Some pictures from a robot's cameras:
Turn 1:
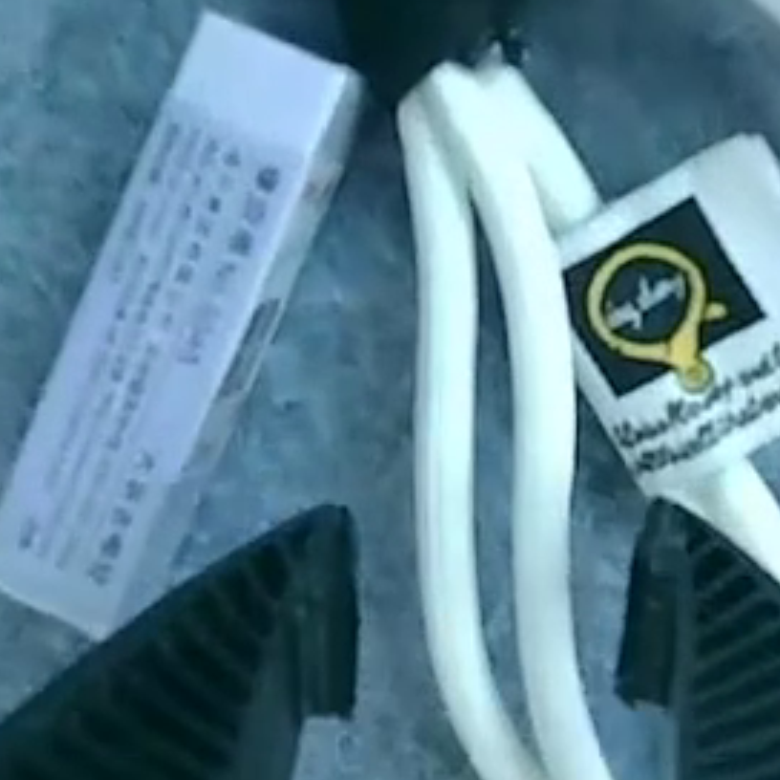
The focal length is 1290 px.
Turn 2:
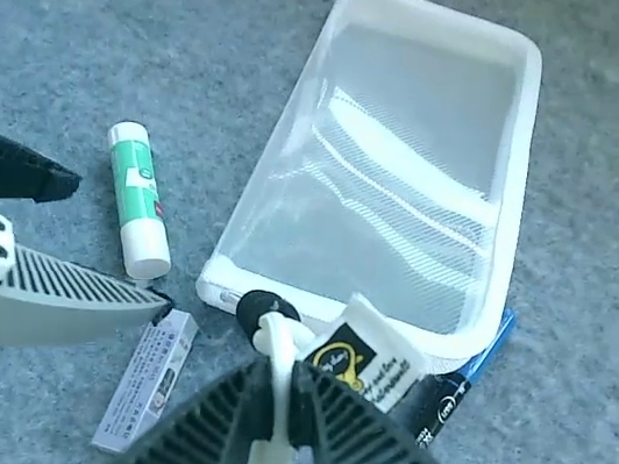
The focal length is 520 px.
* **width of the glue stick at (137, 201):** 0.019 meters
